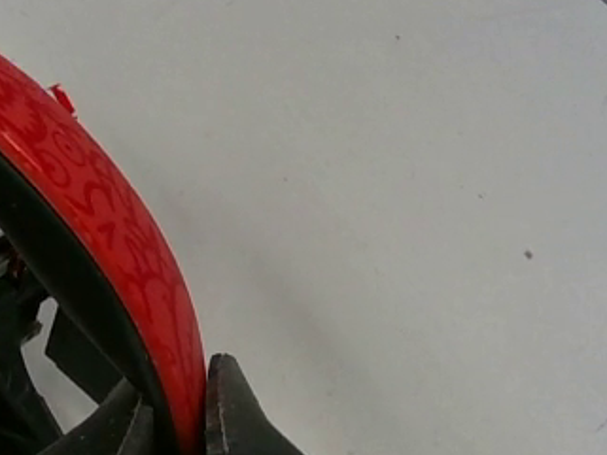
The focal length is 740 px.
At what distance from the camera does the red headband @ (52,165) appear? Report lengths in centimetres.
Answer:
I'd say 10.0 centimetres.
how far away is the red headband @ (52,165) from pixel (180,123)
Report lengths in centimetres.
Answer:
Roughly 48.4 centimetres in a straight line.
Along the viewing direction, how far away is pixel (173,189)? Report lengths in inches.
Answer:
Roughly 21.7 inches from the viewpoint.
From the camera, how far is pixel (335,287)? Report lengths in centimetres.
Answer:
About 53.2 centimetres from the camera.
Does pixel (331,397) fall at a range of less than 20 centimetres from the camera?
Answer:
No.
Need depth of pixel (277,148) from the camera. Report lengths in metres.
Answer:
Somewhere near 0.576 metres.
